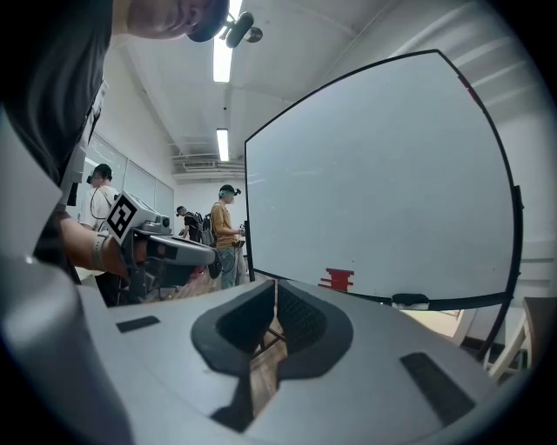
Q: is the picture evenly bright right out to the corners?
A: no, the corners are dark
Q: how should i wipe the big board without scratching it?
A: gently, with something soft
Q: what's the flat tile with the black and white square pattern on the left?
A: it's a printed visual marker, the kind used for tracking.
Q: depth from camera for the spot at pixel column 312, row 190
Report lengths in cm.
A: 52.6 centimetres.
